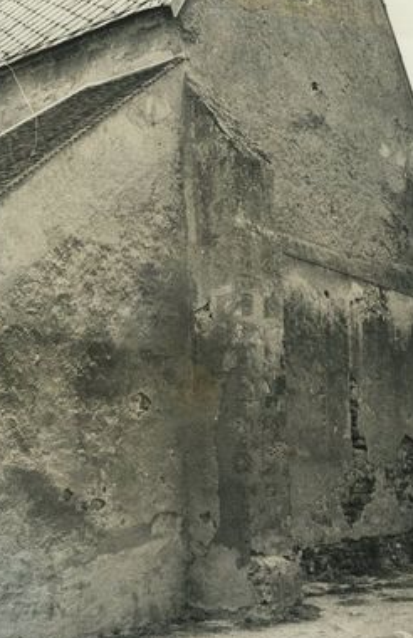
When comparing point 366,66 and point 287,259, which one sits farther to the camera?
point 366,66

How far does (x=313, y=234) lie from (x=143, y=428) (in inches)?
194

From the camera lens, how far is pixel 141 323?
34.2 ft

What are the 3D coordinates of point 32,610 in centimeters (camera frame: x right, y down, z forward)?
(-154, 258, 895)

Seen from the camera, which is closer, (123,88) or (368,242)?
(123,88)

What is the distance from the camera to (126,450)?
10.1 meters

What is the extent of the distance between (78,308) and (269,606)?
377 centimetres

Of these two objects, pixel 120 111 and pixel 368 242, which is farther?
pixel 368 242

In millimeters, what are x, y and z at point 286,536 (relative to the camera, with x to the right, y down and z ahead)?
(875, 2374, 10946)

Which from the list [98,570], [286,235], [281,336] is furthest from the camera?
[286,235]

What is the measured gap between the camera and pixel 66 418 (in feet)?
31.1

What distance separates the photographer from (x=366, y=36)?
15925 mm

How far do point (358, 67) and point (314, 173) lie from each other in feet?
8.12

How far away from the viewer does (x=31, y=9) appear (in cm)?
1455

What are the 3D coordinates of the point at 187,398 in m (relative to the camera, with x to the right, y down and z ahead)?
(-0.21, 0.86, 10.75)

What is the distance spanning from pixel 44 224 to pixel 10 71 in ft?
15.2

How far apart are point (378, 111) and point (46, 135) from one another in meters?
7.52

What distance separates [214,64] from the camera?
40.0 feet

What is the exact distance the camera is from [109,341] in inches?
395

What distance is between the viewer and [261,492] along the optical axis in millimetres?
10753

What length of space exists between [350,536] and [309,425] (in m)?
1.83

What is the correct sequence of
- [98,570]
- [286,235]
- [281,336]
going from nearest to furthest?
[98,570] < [281,336] < [286,235]

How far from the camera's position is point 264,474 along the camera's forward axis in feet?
35.5
